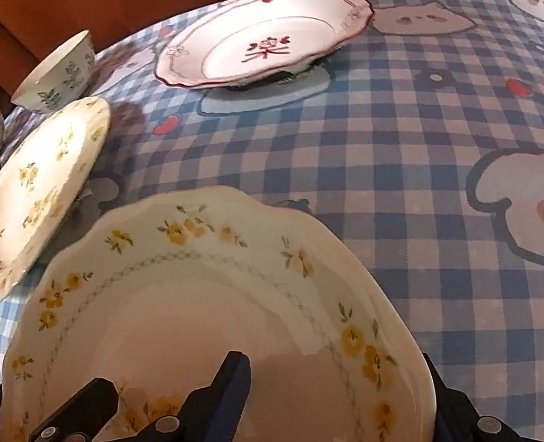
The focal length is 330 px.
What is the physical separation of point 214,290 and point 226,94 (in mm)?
163

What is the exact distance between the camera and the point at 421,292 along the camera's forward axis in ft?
0.423

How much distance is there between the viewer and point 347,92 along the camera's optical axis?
209 mm

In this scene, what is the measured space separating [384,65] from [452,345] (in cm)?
19.9

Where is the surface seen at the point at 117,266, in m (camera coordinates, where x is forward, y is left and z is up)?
(0.159, 0.081, -0.020)

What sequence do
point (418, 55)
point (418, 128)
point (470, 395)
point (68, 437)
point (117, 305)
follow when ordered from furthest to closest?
point (418, 55) → point (418, 128) → point (117, 305) → point (470, 395) → point (68, 437)

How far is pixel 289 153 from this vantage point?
19.0 centimetres

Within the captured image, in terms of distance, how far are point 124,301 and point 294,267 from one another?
0.308 ft

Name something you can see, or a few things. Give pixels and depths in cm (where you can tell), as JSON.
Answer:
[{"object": "red-trimmed plate", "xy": [268, 45], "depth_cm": 26.0}, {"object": "blue checked tablecloth", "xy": [514, 134], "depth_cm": 15.8}, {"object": "round yellow-flower plate", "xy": [31, 188]}]

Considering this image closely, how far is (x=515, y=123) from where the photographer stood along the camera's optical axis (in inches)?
6.41

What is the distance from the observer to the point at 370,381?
0.092m

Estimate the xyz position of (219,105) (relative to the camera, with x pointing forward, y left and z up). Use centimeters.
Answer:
(23.8, 4.1, 8.7)

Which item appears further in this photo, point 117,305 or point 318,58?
point 318,58

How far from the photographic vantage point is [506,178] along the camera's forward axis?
5.69 inches

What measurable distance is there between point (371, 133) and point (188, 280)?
128mm

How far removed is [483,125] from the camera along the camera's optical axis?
0.167 m

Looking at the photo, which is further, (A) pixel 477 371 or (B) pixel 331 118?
(B) pixel 331 118

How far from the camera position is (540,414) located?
8.4 cm
